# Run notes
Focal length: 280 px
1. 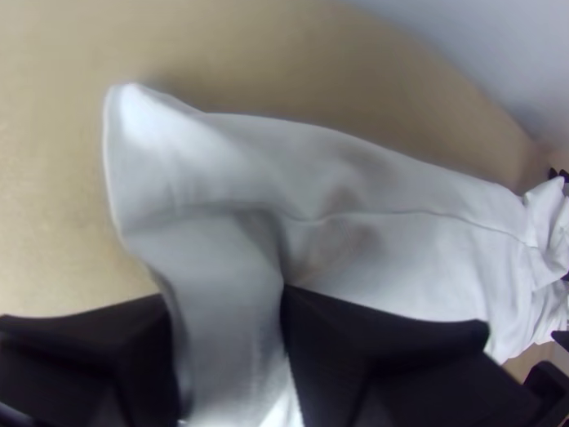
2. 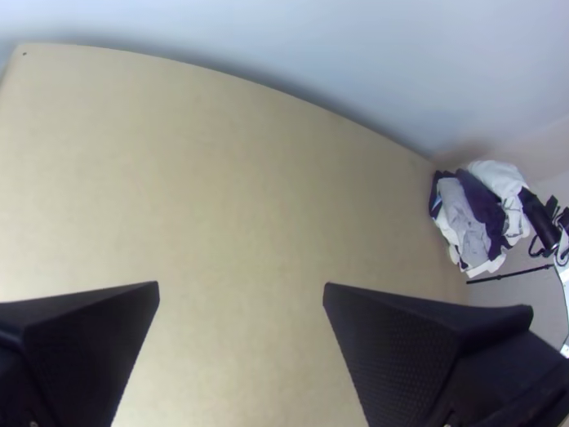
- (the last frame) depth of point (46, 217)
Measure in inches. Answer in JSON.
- {"result_in": 8.7}
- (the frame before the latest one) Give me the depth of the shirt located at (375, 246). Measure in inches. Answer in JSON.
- {"result_in": 5.8}
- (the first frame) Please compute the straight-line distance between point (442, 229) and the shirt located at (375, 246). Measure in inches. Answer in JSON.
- {"result_in": 2.4}
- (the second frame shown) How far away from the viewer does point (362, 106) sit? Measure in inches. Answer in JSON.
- {"result_in": 27.9}
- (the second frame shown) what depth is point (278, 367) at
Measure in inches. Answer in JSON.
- {"result_in": 13.3}
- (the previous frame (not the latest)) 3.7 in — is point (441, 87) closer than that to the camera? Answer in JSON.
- {"result": false}
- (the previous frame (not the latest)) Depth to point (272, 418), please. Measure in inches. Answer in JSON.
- {"result_in": 4.4}
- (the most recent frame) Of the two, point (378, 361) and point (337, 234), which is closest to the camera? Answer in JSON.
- {"result": "point (378, 361)"}
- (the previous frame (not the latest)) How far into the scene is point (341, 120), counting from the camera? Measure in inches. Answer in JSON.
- {"result_in": 5.5}
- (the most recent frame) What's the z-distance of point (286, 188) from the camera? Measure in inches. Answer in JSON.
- {"result_in": 16.7}
